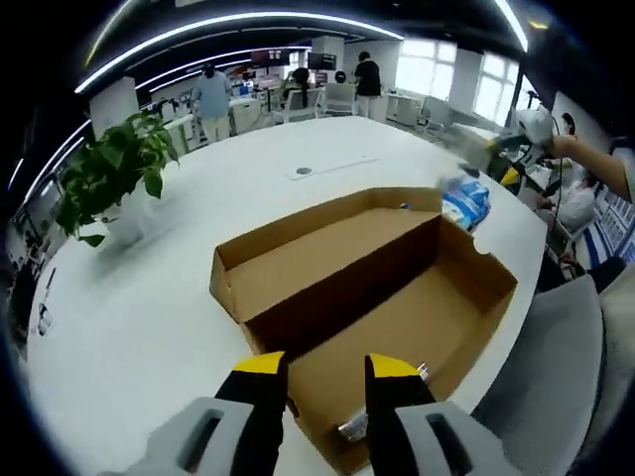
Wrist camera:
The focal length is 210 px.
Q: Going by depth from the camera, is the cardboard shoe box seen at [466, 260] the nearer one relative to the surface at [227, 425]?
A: no
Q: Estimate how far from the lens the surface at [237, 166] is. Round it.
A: 56 cm
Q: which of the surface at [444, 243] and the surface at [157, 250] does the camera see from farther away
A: the surface at [157, 250]
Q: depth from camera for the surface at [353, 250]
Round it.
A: 23 cm
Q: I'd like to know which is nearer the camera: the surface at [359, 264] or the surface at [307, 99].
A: the surface at [359, 264]
